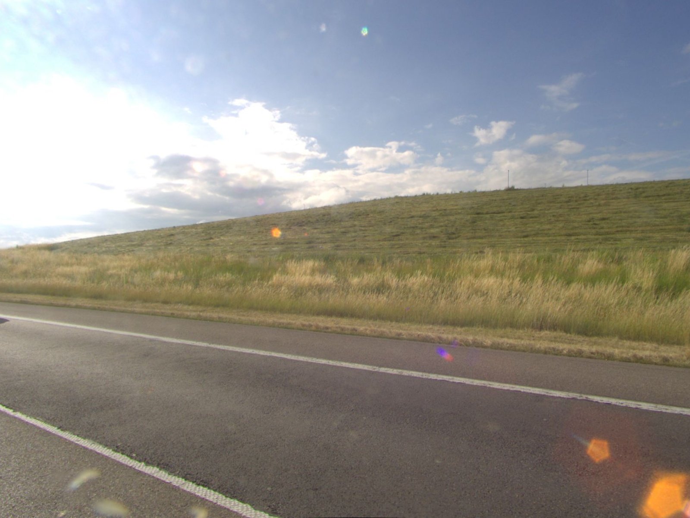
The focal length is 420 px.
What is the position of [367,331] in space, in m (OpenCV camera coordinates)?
(0.58, 1.76, 10.69)

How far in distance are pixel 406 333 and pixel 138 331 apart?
665 centimetres

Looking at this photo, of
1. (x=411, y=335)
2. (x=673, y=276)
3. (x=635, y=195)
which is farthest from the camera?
(x=635, y=195)

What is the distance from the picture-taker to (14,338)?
9.32 metres

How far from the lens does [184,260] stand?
128 feet

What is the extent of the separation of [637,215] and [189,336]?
3866 cm

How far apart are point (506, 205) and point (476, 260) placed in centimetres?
3748

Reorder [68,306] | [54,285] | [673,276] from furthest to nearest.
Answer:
[54,285]
[68,306]
[673,276]

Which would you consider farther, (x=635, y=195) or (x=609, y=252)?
(x=635, y=195)

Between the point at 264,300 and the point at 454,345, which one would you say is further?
the point at 264,300

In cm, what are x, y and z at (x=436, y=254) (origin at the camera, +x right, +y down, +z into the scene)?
(647, -34, 2974)

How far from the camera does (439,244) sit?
110 ft

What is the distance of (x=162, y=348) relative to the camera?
8.22m

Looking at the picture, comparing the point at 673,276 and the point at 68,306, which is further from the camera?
the point at 68,306

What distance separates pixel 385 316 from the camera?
13380mm

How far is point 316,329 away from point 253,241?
40.5 m

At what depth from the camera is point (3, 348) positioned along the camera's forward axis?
8122mm

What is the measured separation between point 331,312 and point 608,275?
39.7ft

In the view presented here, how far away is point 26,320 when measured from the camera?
41.7 feet

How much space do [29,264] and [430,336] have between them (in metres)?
48.8

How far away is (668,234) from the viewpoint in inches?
1079

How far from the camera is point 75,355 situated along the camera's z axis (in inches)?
295

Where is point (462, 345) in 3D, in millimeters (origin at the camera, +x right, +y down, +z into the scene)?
(2445, 1741, 8738)
